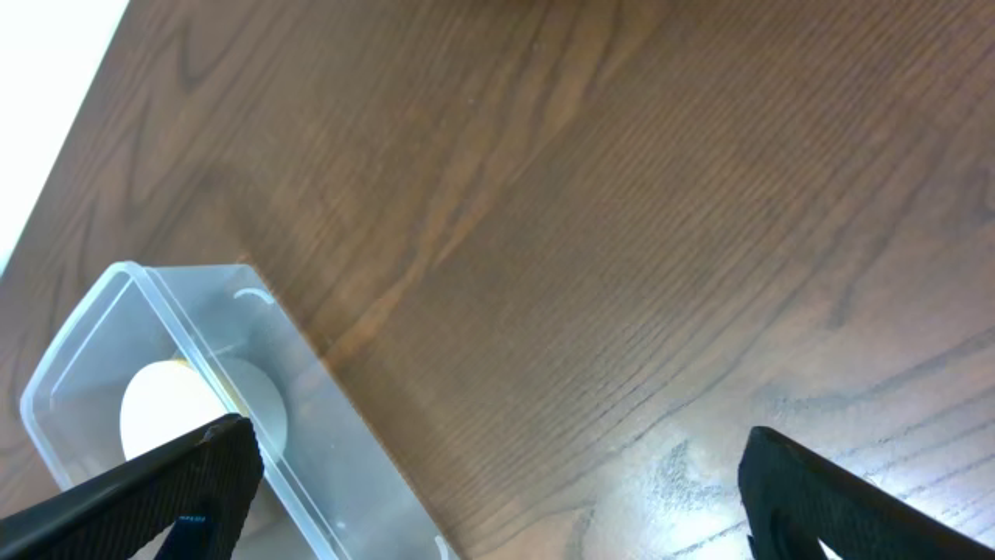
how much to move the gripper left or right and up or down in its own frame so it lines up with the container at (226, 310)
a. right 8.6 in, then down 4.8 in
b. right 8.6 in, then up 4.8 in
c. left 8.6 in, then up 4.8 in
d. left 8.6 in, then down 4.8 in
d
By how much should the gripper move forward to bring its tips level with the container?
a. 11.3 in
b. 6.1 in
a
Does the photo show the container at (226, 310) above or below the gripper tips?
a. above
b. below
a
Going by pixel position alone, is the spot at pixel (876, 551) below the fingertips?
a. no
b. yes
b
